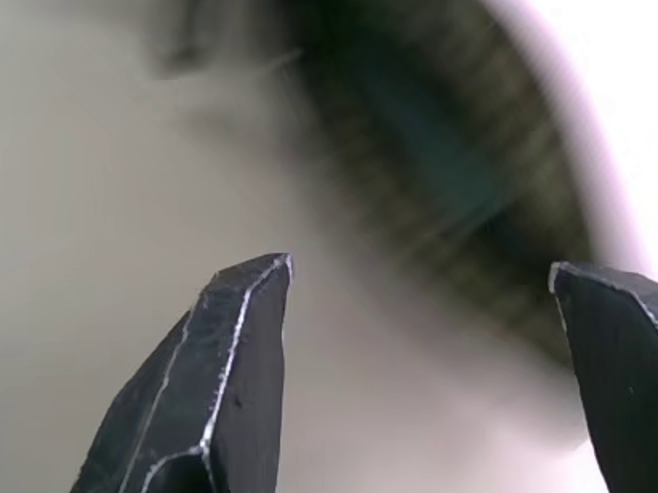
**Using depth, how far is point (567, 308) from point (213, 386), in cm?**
About 5.7 centimetres, straight-line.

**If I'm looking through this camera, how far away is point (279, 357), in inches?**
Close to 3.5 inches.

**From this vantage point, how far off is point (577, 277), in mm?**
91 millimetres.

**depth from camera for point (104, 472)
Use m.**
0.061 metres.

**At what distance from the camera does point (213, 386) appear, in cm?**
That's 6.6 centimetres.

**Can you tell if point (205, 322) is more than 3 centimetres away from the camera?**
yes

